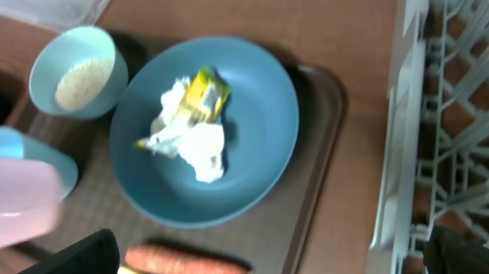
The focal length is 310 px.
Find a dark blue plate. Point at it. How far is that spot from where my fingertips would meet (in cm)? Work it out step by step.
Where the fingertips would meet: at (265, 256), depth ≈ 9.5 cm
Dark blue plate: at (184, 202), depth ≈ 33.1 cm
Forward = object depth - fingertip depth = 33.1 - 9.5 = 23.6 cm
Right of the fingertips ≈ -8.6 cm
Down from the fingertips ≈ 2.9 cm
Distance = √(forward² + right² + down²) = √(23.6² + (-8.6)² + 2.9²) = 25.3 cm
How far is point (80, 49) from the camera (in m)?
0.415
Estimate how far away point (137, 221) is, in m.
0.349
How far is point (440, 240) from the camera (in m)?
0.089
